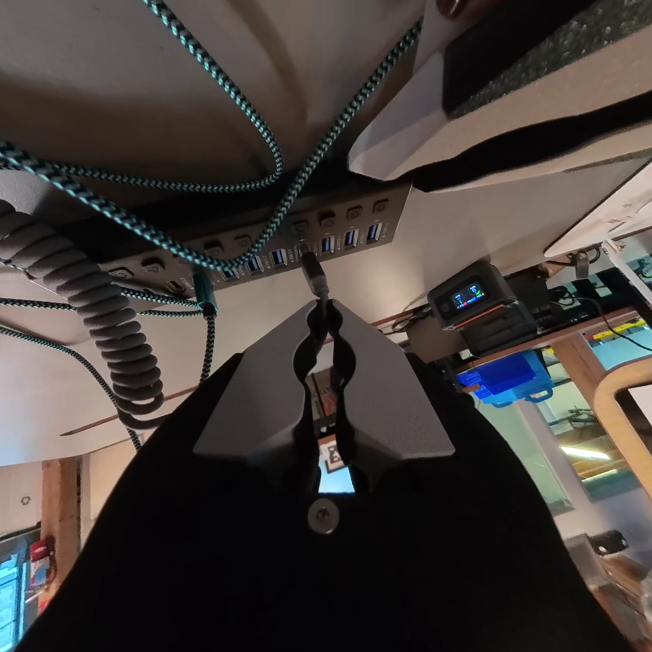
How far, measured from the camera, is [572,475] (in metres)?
3.10

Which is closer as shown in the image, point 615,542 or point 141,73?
point 141,73

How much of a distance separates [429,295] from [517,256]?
0.360ft

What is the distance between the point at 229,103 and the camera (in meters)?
0.10

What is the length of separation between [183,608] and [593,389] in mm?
3099

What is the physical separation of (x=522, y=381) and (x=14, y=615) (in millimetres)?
6131

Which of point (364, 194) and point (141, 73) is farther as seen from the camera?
point (364, 194)

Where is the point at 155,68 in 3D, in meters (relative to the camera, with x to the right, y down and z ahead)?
(-0.052, -0.078, 0.083)

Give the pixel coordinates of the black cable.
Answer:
(314,273)

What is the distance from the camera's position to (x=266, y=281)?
0.20 meters

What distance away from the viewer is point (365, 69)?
0.10m

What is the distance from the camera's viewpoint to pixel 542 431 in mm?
3268

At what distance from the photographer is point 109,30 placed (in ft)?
0.24

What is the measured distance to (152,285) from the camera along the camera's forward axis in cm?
13.4

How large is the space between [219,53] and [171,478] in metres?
0.12

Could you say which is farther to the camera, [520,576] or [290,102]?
[290,102]

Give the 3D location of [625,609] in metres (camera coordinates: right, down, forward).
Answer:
(2.878, 2.722, 2.627)

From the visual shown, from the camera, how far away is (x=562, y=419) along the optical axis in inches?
138.97
